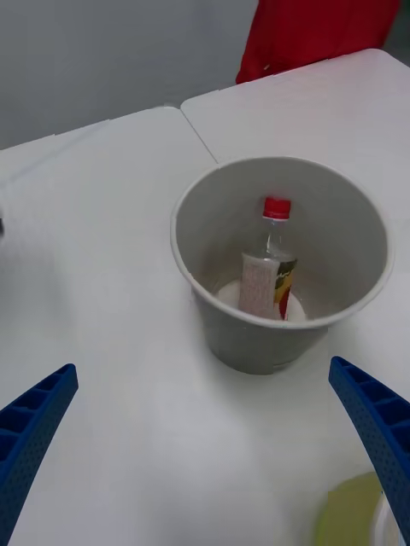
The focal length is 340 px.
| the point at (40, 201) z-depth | 65.2 cm |
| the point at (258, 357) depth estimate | 36.9 cm |
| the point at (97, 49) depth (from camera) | 109.8 cm |
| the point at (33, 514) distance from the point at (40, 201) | 51.3 cm |
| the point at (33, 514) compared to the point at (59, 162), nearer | The point at (33, 514) |
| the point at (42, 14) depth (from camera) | 98.8 cm |
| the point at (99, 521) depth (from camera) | 37.8 cm |
